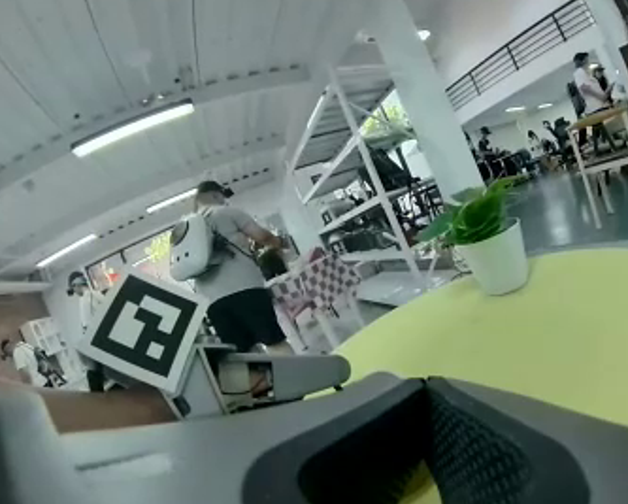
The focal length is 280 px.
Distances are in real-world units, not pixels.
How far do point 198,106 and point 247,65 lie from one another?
25.34 inches

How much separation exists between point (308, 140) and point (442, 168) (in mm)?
1361

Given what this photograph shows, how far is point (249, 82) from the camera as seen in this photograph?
2.928 m

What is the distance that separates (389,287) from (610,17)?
3.694m

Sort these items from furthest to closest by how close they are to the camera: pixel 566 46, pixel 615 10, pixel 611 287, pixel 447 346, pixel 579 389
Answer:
pixel 566 46 > pixel 615 10 > pixel 447 346 > pixel 611 287 > pixel 579 389

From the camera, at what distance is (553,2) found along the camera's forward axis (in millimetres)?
2954

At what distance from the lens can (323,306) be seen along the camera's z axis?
1999 mm

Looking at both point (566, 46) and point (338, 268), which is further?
point (566, 46)

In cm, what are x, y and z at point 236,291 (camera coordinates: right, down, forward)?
(-47.3, 23.7, 182.4)

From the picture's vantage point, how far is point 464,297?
17.18 inches

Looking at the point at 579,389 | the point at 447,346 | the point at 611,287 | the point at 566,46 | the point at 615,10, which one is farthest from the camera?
the point at 566,46

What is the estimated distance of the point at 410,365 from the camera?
0.351 metres

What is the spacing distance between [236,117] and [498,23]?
5.710 m

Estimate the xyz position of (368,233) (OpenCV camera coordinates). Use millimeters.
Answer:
(457, -162, 2425)

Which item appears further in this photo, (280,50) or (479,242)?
(280,50)

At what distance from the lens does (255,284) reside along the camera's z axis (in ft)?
6.191

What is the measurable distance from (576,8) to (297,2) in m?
5.202

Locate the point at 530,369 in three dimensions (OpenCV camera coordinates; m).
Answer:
(0.195, 0.118, 0.206)

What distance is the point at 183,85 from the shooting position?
106.83 inches

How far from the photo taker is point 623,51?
44.07 inches

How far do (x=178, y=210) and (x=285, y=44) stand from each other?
411.6 cm

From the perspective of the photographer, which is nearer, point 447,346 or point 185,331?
point 185,331

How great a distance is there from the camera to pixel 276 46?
256.6 cm
